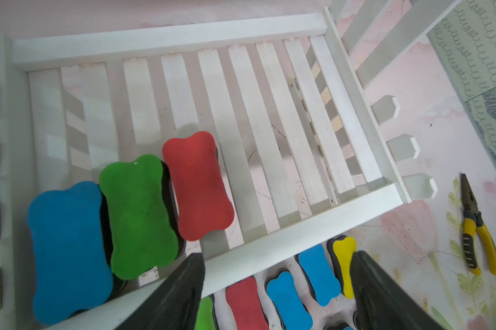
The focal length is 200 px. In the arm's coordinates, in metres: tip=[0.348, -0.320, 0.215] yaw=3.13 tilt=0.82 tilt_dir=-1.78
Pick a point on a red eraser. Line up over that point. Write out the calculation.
Red eraser: pixel (206, 209)
Where the gripper would land: (262, 249)
Error right in the image ≈ -0.041 m
Error up in the image ≈ 0.026 m
Image right, in the arm's axes = (cos(yaw), sin(yaw)) = (cos(3.13), sin(3.13)) = (-1.000, 0.012)
Image up, in the arm's axes = (-sin(yaw), cos(yaw)) = (-0.012, -1.000)
Move = error right × image right + error up × image up = -0.041 × (-1.000, 0.012) + 0.026 × (-0.012, -1.000) = (0.041, -0.026) m
New position = tip + move = (0.348, -0.320) + (0.041, -0.026) = (0.389, -0.346) m
Length of the move = √(0.041² + (-0.026)²) = 0.049 m
Lined up already (within 0.02 m)? 0.049 ≥ 0.02, so no
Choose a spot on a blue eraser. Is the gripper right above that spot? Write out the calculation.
Blue eraser: pixel (295, 318)
Where the gripper would land: (262, 249)
Error right in the image ≈ 0.062 m
Error up in the image ≈ -0.088 m
Image right, in the arm's axes = (cos(yaw), sin(yaw)) = (cos(3.13), sin(3.13)) = (-1.000, 0.012)
Image up, in the arm's axes = (-sin(yaw), cos(yaw)) = (-0.012, -1.000)
Move = error right × image right + error up × image up = 0.062 × (-1.000, 0.012) + (-0.088) × (-0.012, -1.000) = (-0.061, 0.089) m
New position = tip + move = (0.348, -0.320) + (-0.061, 0.089) = (0.287, -0.231) m
Length of the move = √((-0.061)² + 0.089²) = 0.108 m
Lined up (within 0.02 m)? 0.108 ≥ 0.02, so no
